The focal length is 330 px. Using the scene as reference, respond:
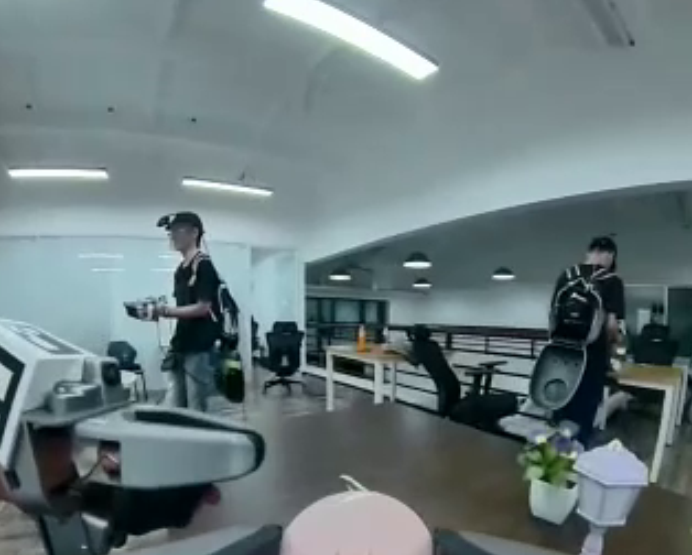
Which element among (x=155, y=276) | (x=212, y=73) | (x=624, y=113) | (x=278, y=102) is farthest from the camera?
(x=155, y=276)

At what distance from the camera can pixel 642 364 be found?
2510 millimetres

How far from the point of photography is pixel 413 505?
45.8 centimetres

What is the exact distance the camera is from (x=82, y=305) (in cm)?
379.7

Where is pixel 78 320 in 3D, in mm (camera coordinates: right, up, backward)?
(-3529, -372, -3731)

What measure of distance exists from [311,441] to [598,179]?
2.934 metres

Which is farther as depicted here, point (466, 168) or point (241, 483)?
point (466, 168)

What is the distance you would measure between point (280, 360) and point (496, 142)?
12.166ft

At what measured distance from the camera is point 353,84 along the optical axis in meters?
3.386

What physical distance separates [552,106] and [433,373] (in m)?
2.600

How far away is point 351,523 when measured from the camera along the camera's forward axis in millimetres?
86

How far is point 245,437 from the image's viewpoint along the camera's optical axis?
0.549 ft

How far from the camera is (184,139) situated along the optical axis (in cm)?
434.1

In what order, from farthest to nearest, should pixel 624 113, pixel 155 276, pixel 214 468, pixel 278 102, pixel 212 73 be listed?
pixel 155 276
pixel 278 102
pixel 212 73
pixel 624 113
pixel 214 468

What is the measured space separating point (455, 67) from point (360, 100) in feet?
3.532

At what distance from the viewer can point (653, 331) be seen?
2643 millimetres

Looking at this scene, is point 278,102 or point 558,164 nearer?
point 558,164

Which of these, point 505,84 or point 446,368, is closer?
point 446,368

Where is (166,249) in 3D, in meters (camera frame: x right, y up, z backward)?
(-2.526, 0.476, -4.511)

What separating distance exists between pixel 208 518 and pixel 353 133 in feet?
14.928

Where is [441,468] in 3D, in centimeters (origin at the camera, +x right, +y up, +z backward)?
(20.7, -39.8, -60.5)

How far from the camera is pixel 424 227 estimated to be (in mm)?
3980

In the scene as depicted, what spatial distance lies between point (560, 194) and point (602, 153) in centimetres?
49.6
